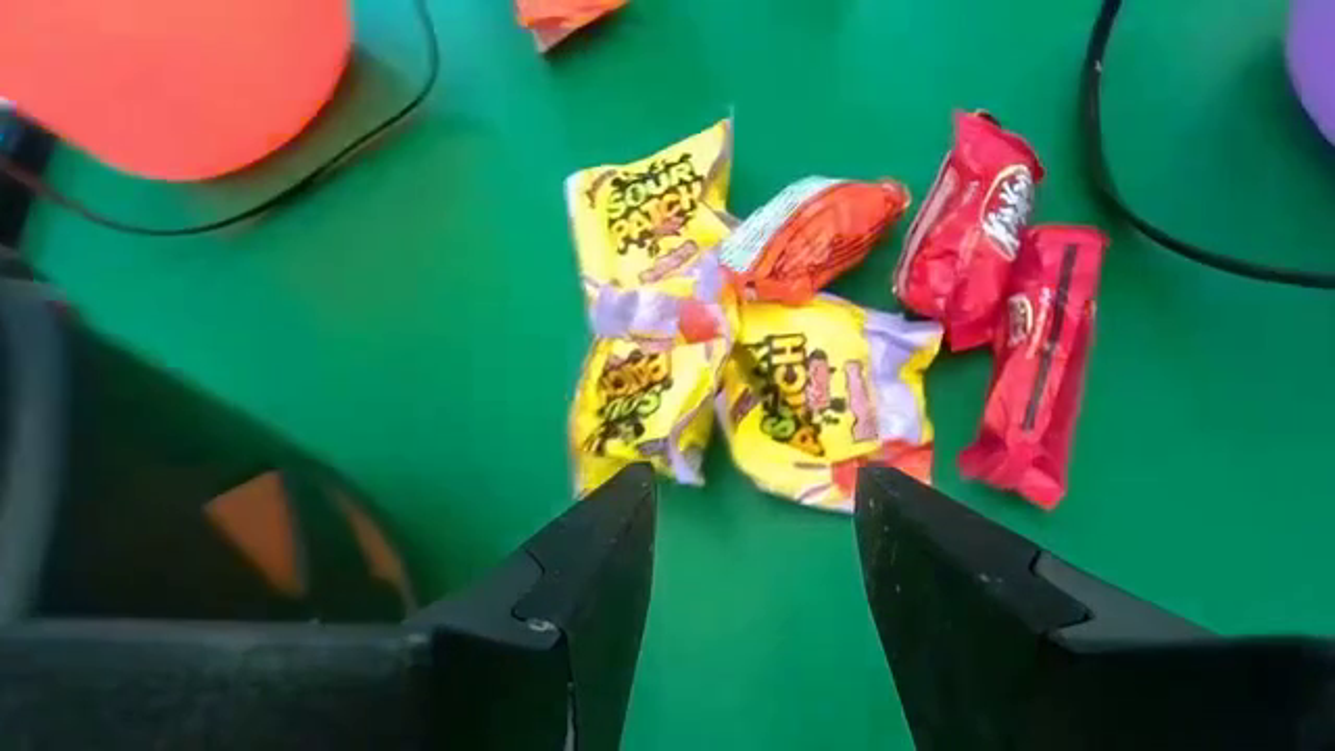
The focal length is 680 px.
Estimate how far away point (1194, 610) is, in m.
0.165
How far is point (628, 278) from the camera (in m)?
0.238
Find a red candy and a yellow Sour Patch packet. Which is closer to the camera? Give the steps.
Red candy: pixel (962, 243), depth: about 20.0 cm
Yellow Sour Patch packet: pixel (647, 205), depth: about 23.9 cm
Comparison: 20.0 < 23.9
Answer: red candy
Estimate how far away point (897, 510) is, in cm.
8.6
